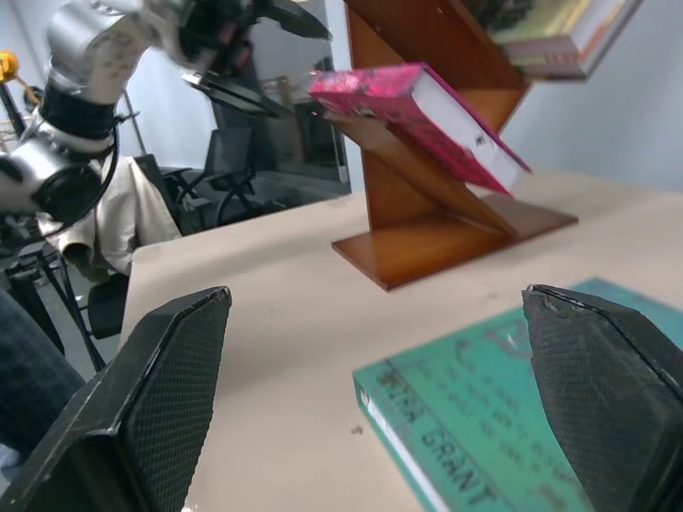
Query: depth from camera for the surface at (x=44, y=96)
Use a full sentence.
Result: The range from the camera to the surface at (x=44, y=96) is 38.6cm.
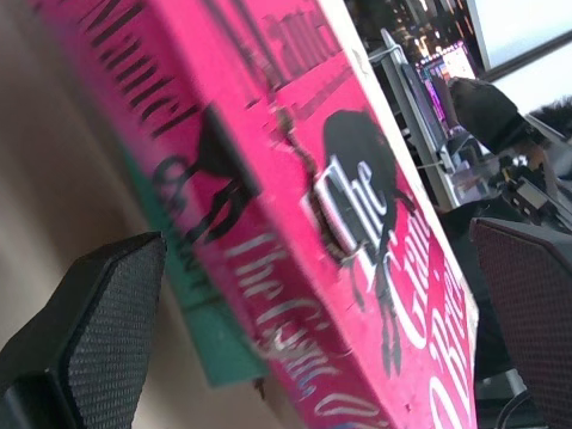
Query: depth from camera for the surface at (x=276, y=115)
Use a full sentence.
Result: The range from the camera to the surface at (x=276, y=115) is 12.3cm.
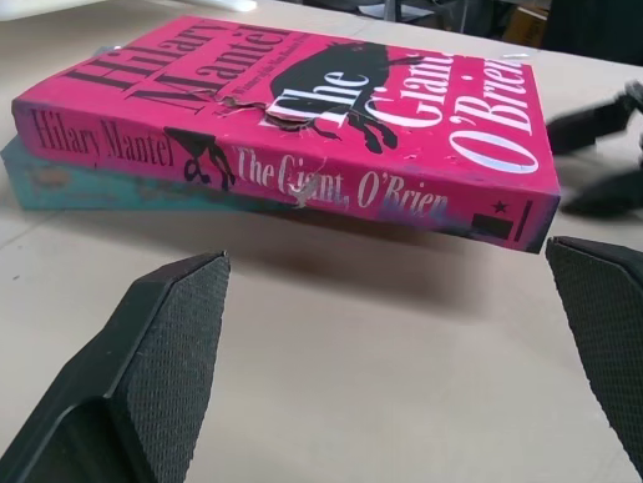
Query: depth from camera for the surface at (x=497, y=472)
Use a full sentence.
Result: The range from the camera to the surface at (x=497, y=472) is 15.2cm.
